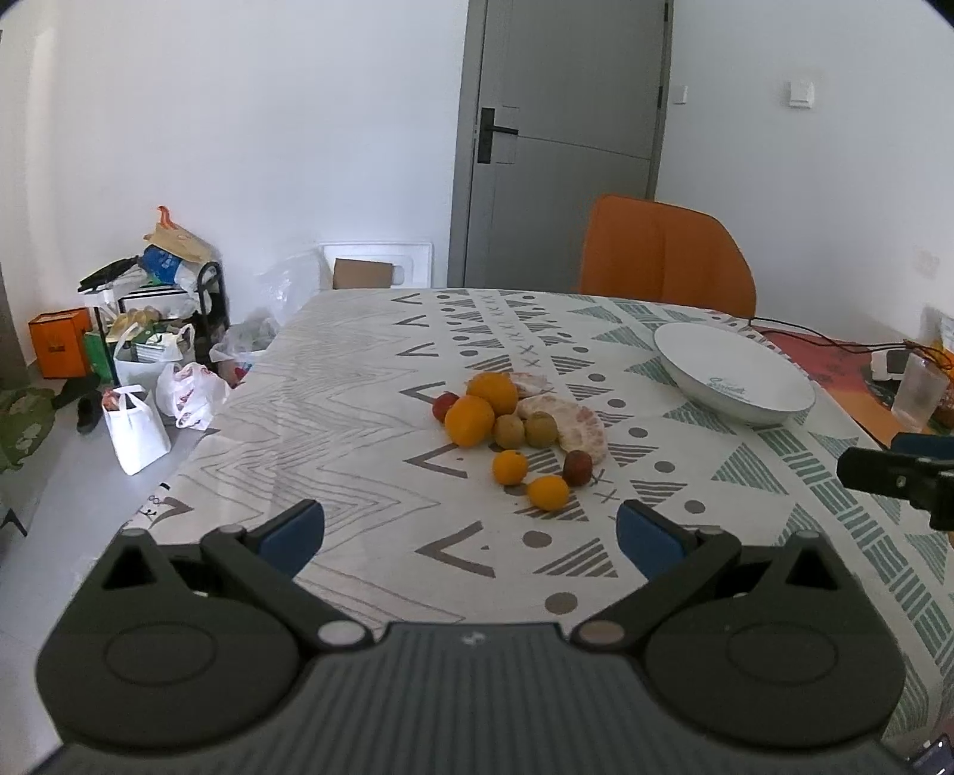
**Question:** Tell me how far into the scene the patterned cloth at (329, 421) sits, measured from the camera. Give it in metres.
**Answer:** Maybe 0.350 metres.

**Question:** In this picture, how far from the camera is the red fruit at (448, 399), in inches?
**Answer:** Depth: 14.2 inches.

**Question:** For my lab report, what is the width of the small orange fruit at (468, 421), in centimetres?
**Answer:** Best guess: 3.9 centimetres.

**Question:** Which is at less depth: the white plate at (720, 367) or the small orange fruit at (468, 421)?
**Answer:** Closer: the small orange fruit

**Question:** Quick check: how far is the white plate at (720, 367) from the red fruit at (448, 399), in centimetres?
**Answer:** approx 35.2 centimetres

